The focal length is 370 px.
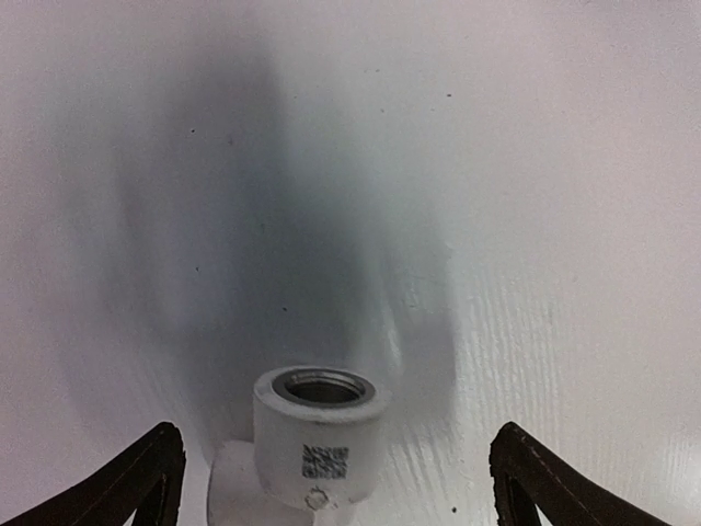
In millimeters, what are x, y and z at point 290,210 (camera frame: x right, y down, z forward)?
(-15, -14, 113)

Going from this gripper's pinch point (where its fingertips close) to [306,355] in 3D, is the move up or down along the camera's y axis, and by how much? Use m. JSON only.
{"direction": "up", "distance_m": 0.021}

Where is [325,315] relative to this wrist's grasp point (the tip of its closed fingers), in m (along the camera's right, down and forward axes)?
(-0.005, -0.034, 0.021)

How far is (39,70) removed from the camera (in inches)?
4.08

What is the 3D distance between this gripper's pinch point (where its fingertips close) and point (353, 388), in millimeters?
17

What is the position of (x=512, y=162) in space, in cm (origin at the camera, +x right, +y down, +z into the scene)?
(5.9, -3.2, 11.7)

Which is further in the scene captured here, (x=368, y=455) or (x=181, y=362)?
(x=181, y=362)

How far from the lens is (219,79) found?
4.31 inches

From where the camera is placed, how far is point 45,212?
0.107 m

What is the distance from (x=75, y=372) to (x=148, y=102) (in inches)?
3.96

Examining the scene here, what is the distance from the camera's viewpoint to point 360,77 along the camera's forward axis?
0.112 m

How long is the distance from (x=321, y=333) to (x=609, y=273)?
114 millimetres

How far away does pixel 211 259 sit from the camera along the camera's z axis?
0.112m

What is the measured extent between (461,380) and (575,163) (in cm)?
9.0

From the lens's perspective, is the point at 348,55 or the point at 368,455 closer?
the point at 368,455

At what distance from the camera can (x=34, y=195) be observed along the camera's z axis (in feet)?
0.348

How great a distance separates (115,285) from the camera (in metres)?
0.110

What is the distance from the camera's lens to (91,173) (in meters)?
0.108

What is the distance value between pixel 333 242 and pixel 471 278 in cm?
4.7

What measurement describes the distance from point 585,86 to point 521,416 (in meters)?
0.133

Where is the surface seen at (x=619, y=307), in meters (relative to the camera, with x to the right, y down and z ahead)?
(0.114, 0.021, 0.122)

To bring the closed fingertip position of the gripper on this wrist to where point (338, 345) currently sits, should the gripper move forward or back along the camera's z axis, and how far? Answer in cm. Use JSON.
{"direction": "forward", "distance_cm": 2.1}

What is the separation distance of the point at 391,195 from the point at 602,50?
0.122 meters

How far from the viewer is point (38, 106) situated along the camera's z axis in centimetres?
10.4

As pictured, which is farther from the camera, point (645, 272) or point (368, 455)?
point (645, 272)
